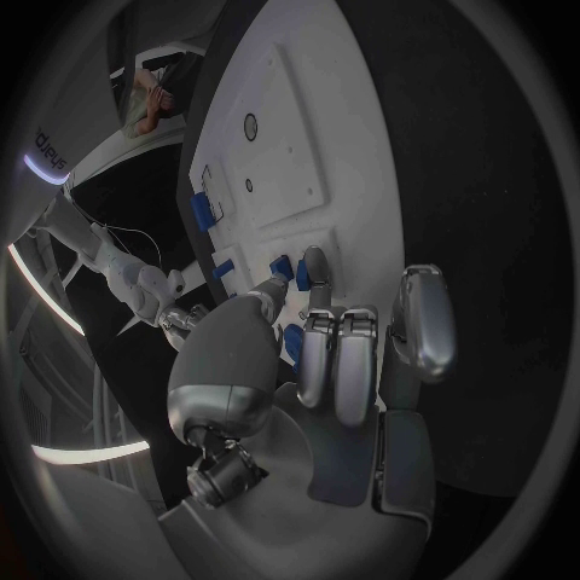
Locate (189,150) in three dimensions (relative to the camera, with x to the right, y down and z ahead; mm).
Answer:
(-224, -250, 264)

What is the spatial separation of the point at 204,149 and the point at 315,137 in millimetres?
218

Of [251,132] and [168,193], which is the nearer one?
[251,132]

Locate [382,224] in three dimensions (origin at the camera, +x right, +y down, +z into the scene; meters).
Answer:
(0.056, -0.034, 0.087)

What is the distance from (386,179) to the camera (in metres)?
0.07

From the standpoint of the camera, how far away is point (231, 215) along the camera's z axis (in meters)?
0.23

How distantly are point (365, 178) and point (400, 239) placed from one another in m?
0.04

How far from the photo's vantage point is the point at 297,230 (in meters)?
0.14

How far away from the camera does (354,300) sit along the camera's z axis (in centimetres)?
13.0

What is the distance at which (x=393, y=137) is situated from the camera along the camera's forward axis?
0.209ft

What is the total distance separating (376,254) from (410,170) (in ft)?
0.16

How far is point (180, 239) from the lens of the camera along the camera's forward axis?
1.46 meters

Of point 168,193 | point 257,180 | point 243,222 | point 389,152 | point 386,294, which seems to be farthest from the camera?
point 168,193

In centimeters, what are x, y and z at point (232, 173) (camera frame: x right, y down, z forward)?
(-7.5, -12.1, 17.9)

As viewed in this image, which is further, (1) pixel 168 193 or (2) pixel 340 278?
(1) pixel 168 193

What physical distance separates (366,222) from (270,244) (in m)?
0.10

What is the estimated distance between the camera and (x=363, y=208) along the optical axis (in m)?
0.09

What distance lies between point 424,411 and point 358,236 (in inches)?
6.15

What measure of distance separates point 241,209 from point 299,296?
120 mm

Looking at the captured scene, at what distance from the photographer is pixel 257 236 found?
0.648 feet

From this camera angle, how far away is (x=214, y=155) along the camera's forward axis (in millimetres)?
190

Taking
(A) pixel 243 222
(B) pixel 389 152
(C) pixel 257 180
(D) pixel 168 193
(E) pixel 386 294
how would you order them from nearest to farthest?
(B) pixel 389 152 → (E) pixel 386 294 → (C) pixel 257 180 → (A) pixel 243 222 → (D) pixel 168 193

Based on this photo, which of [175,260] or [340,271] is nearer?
[340,271]
